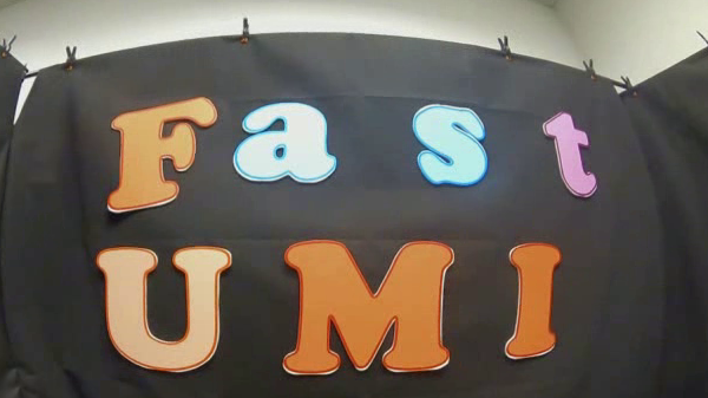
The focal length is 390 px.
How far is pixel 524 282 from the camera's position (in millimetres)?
748

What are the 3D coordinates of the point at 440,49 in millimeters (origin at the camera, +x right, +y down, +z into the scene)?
(246, -452, 915)

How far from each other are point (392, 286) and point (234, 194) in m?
0.37

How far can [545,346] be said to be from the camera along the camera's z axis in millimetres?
719

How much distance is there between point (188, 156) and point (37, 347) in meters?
0.61

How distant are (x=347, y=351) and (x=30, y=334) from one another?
71.7 centimetres

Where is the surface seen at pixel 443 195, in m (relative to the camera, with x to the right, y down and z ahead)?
(0.187, -0.013, 0.778)

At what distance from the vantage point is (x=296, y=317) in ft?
2.21

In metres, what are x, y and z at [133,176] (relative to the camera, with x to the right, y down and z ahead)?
(-0.466, -0.071, 0.715)

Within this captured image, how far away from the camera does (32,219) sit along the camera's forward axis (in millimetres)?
643

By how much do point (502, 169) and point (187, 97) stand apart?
29.02 inches

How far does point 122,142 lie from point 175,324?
19.02 inches

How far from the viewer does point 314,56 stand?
86.1cm

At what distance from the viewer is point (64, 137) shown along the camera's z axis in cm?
72.1

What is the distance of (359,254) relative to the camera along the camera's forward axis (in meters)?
0.72

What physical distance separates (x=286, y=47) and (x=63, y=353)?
0.98 meters

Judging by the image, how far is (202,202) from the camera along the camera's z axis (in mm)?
716

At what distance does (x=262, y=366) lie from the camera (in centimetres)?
64.0
